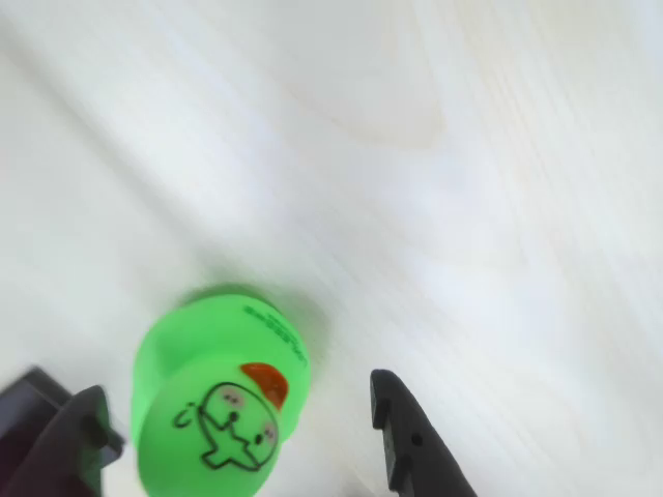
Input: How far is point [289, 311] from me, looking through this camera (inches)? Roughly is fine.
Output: approx. 5in
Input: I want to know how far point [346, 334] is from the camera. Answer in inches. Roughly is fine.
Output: approx. 5in
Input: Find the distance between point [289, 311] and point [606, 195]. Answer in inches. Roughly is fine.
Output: approx. 5in
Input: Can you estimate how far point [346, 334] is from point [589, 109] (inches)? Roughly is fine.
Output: approx. 5in
